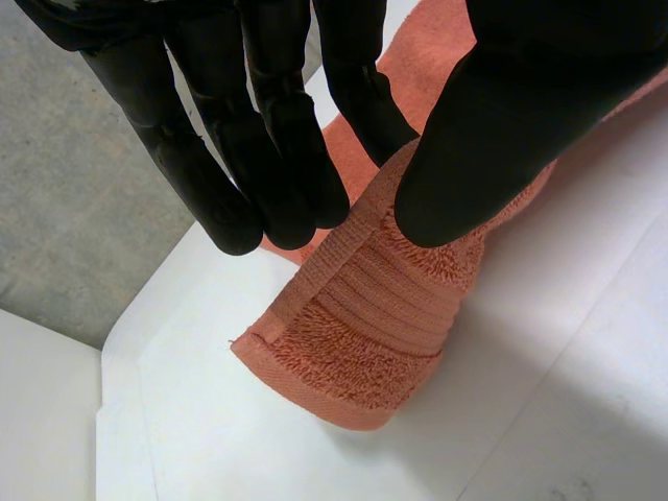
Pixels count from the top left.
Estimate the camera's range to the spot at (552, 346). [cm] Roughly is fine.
Approx. 18 centimeters.

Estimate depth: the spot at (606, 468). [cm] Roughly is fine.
Approx. 14 centimeters.

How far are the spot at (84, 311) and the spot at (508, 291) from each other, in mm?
Approx. 593 millimeters.

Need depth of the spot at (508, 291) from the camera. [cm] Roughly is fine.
Approx. 20 centimeters.

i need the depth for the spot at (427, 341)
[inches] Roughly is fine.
Approx. 7 inches.

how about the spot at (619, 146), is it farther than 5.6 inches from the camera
Yep.

